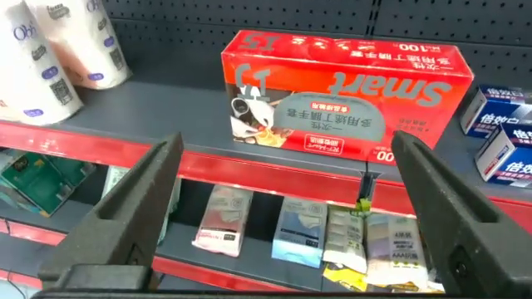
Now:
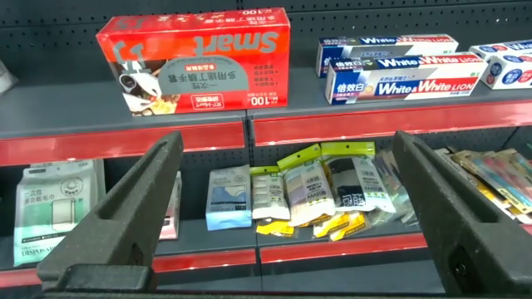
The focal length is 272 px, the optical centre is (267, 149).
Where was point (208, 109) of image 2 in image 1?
[320, 151]
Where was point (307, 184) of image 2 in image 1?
[395, 239]
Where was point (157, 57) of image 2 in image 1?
[282, 87]
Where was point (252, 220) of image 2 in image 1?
[321, 261]
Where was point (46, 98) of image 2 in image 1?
[153, 99]
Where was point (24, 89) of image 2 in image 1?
[136, 84]
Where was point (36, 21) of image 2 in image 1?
[159, 16]
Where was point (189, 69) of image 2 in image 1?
[315, 106]
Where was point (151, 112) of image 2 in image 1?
[255, 141]
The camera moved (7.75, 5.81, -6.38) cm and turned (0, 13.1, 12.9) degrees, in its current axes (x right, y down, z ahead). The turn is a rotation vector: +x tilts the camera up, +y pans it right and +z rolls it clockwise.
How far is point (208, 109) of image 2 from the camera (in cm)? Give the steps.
Match in image 1: (320, 151)
Lens distortion: small
Corrected for the turn = (320, 151) rotated by (0, -13.1, -12.9) degrees = (257, 146)
Parallax in x = 257 - 208 = 49 px
Pixels from centre = 257 - 267 = -10 px
Depth = (focal length * move right - pixels from centre * move ahead) / parallax = (272 * 7.75 - (-10) * (-6.38)) / 49 = (2108 - 63.8) / 49 = 2044.2 / 49 = 41.7 cm
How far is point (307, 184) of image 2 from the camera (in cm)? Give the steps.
Match in image 1: (395, 239)
Lens distortion: small
Corrected for the turn = (395, 239) rotated by (0, -13.1, -12.9) degrees = (341, 210)
Parallax in x = 341 - 307 = 34 px
Pixels from centre = 341 - 267 = 74 px
Depth = (focal length * move right - pixels from centre * move ahead) / parallax = (272 * 7.75 - 74 * (-6.38)) / 34 = (2108 - (-472.12)) / 34 = 2580.12 / 34 = 75.9 cm
